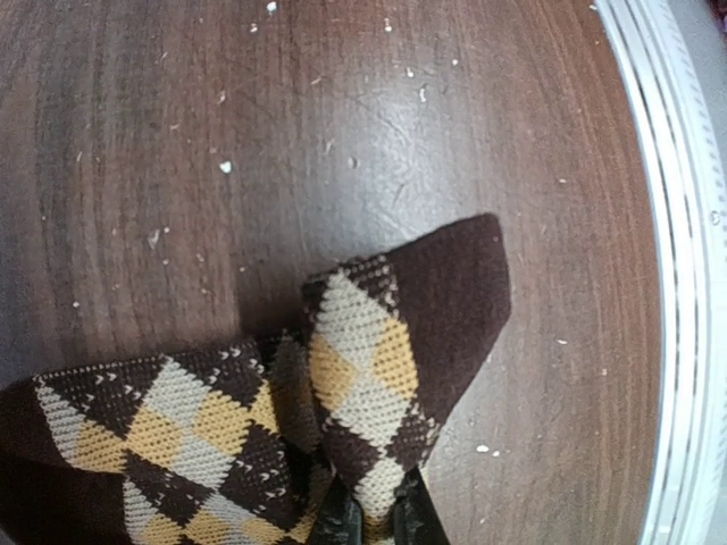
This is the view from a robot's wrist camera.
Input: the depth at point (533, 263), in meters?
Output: Roughly 0.132 m from the viewpoint.
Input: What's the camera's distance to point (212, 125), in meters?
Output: About 0.097 m from the camera.
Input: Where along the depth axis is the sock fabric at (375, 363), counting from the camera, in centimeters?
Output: 7.5 cm or so.
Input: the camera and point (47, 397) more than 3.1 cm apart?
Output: Yes
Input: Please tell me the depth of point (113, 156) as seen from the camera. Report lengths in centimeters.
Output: The camera is 8.7 cm from point (113, 156).
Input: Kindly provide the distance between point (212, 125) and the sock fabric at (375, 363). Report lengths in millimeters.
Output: Somewhere around 80 mm.
